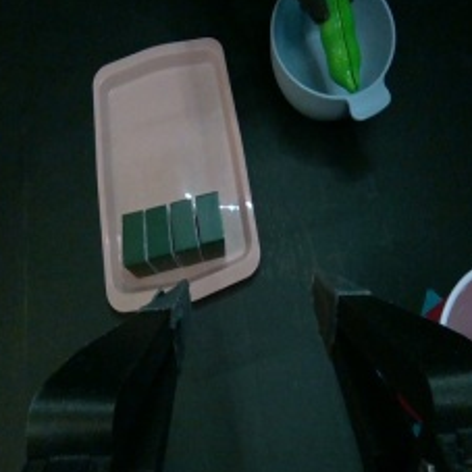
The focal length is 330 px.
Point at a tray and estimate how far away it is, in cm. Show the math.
Pixel: (152, 113)
Edge pixels: (98, 190), (246, 169)
Apparent span = √((246 - 98)² + (190 - 169)²) = 149 px
Physical span ≈ 15.3 cm
Depth = focal length · physical span / apparent span = 330 · 15.3 / 149 = 33.9 cm
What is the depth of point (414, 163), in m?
0.34
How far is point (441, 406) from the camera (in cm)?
7.1
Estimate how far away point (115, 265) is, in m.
0.32
